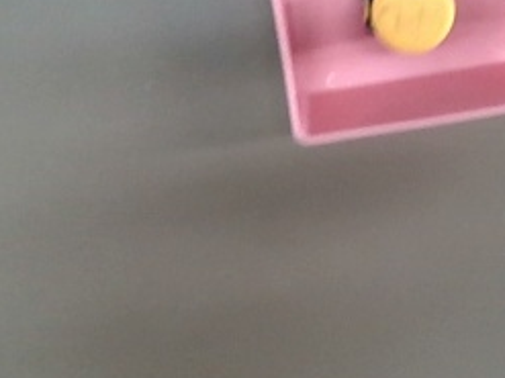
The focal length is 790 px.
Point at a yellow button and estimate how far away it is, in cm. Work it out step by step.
Position in the image: (409, 9)
Edge pixels: (366, 11), (454, 11)
Apparent size = 454 − 366 = 88 px
Real size ≈ 4.2 cm
Depth = focal length × real size ÷ apparent size = 790 × 4.2 ÷ 88 = 37.7 cm
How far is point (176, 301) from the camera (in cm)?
50.6
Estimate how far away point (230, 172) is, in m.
0.483
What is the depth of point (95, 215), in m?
0.489
